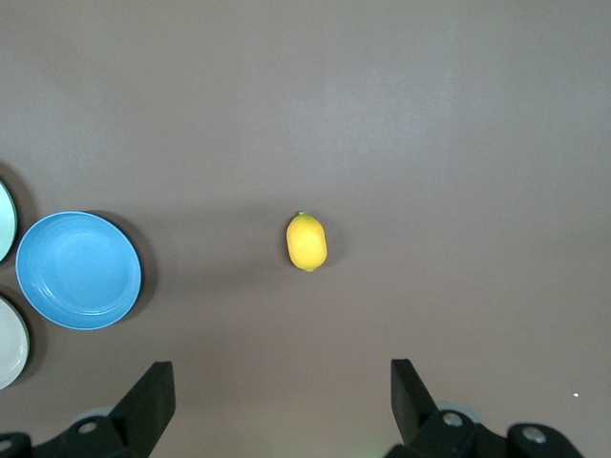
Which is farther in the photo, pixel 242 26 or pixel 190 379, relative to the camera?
pixel 190 379

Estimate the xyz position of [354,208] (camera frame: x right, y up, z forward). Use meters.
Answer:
(0.076, 0.036, 0.597)

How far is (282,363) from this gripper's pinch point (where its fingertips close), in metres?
0.516

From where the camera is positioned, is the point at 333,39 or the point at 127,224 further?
the point at 127,224

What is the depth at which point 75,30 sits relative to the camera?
21.54 inches

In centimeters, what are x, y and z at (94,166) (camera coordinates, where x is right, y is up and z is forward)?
(-33.9, 10.2, 58.5)

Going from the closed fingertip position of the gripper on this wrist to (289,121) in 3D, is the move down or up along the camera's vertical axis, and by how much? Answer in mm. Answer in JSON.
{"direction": "up", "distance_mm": 228}

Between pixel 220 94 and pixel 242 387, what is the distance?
1.636ft

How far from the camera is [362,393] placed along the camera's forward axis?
0.659 meters

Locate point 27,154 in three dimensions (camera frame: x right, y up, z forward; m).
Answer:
(-0.446, 0.122, 0.581)

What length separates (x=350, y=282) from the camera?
0.621 m

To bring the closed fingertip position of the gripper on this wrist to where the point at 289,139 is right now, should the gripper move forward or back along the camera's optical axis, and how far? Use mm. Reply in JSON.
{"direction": "forward", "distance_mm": 413}

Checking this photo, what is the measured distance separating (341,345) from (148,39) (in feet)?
1.898

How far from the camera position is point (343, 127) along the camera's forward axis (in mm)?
572

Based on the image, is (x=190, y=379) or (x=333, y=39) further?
(x=190, y=379)

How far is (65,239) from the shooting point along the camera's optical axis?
60.0 cm

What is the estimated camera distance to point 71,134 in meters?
0.576

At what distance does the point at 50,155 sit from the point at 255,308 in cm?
41.1

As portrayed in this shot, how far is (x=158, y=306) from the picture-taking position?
630 mm

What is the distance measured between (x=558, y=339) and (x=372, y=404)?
34.4 cm

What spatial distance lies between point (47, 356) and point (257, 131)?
0.542 meters

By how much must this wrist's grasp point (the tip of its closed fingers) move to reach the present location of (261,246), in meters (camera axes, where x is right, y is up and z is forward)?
(-0.066, 0.033, 0.446)

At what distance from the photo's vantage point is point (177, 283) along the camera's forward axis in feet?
2.040

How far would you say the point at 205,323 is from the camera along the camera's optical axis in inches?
25.01

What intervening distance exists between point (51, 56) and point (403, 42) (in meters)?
0.532
